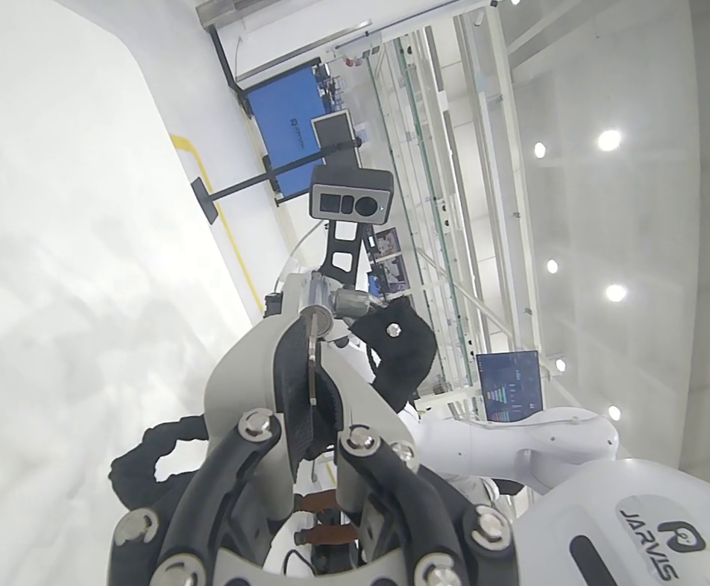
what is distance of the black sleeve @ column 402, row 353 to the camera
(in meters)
~0.23m

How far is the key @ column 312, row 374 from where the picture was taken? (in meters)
~0.12m

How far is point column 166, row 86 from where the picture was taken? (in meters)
~2.55m

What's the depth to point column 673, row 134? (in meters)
~3.48m

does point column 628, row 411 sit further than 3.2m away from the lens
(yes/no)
yes

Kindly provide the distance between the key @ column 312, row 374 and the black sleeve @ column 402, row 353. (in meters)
~0.12m

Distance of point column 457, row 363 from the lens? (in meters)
~5.86m

